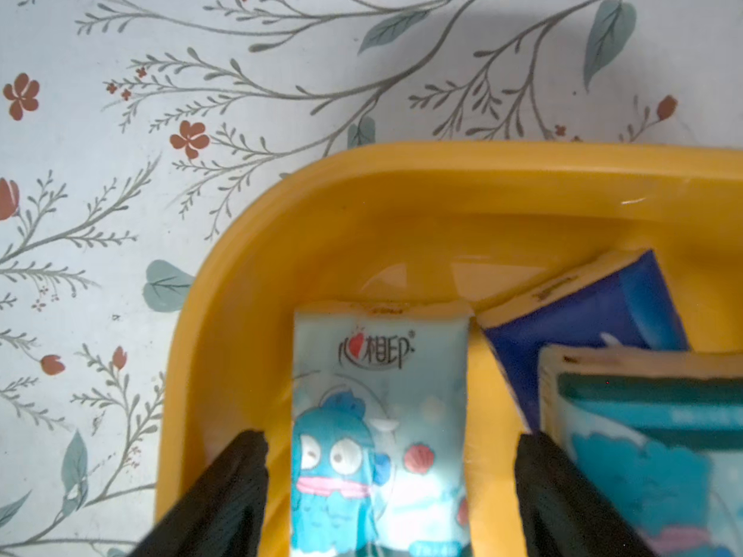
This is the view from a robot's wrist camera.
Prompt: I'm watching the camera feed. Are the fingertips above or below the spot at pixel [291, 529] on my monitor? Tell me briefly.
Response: The fingertips appear above the spot at pixel [291, 529] in the image.

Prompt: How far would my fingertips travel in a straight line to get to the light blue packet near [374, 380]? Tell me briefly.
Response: Estimated at 1.7 cm.

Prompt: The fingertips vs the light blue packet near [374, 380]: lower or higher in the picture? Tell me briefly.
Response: The fingertips are lower in the picture.

